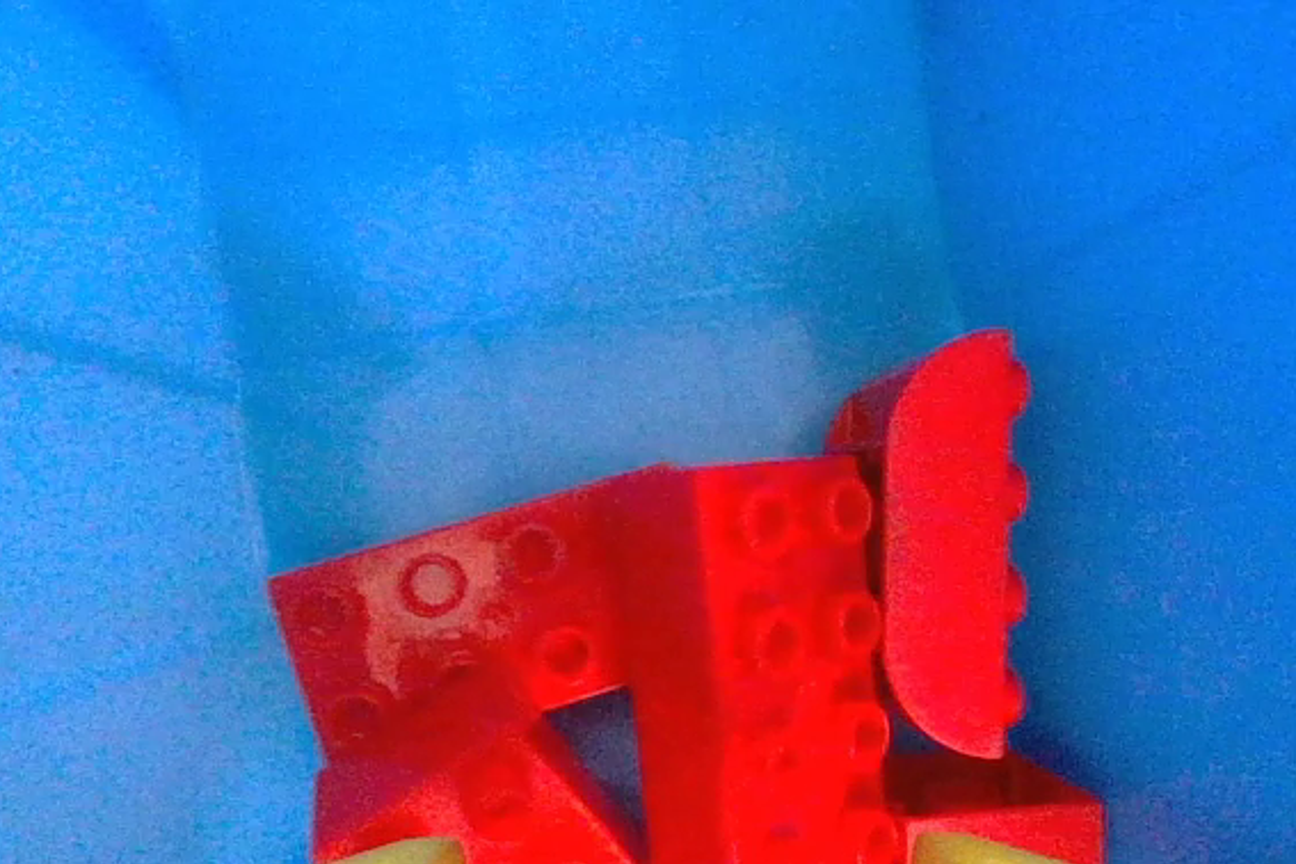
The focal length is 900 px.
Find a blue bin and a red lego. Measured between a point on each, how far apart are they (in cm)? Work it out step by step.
Blue bin: pixel (302, 280), depth ~ 14.9 cm
Red lego: pixel (926, 428), depth ~ 12.9 cm
Offset in the image plane ~ 10.2 cm
Depth offset = 14.9 - 12.9 = 2.0 cm
Total distance = sqrt(offset in the image plane**2 + depth offset**2) = sqrt(10.2**2 + 2.0**2) = 10.4 cm
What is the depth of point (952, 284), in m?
0.16
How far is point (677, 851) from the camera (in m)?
0.13
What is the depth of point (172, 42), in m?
0.14
